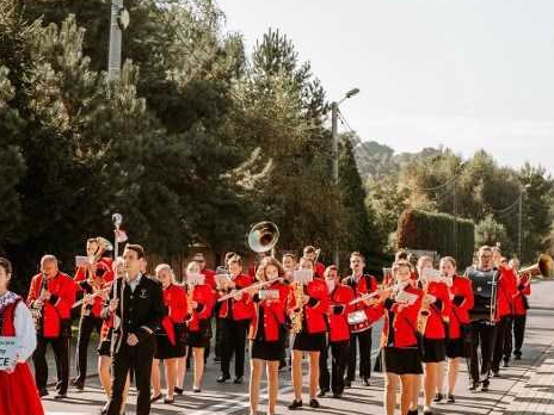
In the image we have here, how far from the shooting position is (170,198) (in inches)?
1108

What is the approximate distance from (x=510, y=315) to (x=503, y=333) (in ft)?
1.16

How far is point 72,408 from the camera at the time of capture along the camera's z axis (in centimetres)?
1326

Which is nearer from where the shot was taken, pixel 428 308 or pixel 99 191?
pixel 428 308

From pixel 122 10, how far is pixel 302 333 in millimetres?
10328

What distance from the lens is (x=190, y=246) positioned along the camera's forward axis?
1259 inches

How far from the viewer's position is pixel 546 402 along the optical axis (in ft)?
46.9

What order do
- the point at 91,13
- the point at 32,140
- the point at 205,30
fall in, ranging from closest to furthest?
the point at 32,140
the point at 91,13
the point at 205,30

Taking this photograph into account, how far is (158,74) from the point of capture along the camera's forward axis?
103 feet

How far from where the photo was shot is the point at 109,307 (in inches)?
464

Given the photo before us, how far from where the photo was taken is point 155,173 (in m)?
28.2

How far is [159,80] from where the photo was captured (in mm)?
31517

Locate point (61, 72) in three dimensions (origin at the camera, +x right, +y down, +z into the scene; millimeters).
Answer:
(-4808, -3025, 23257)

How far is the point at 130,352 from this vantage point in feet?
35.1

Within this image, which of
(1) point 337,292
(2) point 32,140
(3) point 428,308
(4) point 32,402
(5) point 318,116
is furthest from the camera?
(5) point 318,116

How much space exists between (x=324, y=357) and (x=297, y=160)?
86.6 feet

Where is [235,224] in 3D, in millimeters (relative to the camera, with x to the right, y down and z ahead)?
(-1270, 533, 32201)

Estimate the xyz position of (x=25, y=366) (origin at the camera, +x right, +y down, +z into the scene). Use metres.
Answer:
(-2.02, 1.28, 8.27)

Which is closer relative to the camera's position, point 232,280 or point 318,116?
point 232,280

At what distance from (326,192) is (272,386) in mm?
27338

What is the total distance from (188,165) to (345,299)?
14.7 m

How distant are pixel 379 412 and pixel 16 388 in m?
6.47
